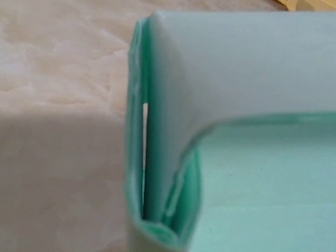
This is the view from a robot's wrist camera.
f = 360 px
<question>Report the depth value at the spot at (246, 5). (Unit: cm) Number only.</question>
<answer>44.7</answer>
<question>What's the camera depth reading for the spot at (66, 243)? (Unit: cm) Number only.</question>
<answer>14.2</answer>
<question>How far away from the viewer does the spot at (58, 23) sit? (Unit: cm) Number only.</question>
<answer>25.4</answer>
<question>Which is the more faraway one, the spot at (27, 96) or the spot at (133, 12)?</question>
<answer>spot at (133, 12)</answer>
